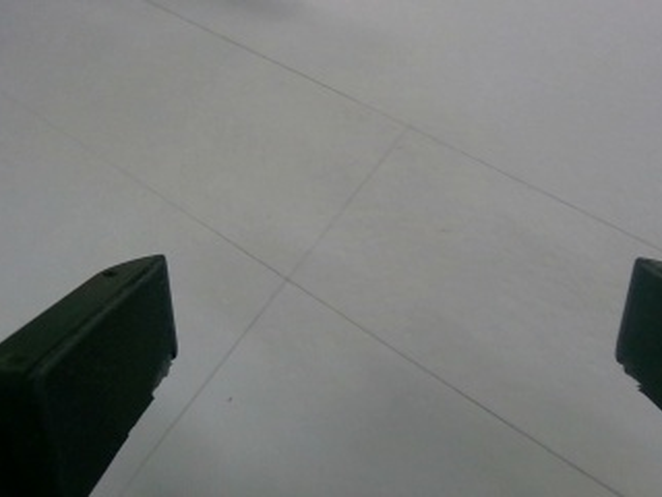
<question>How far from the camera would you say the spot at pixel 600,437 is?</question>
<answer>14.8 cm</answer>
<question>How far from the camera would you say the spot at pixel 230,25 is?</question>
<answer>25.0 cm</answer>
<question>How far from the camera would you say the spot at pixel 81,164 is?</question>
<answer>21.6 cm</answer>
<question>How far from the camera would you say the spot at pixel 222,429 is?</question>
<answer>16.0 cm</answer>
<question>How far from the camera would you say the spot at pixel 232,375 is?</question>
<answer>16.8 cm</answer>
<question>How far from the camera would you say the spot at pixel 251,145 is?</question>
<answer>21.3 cm</answer>
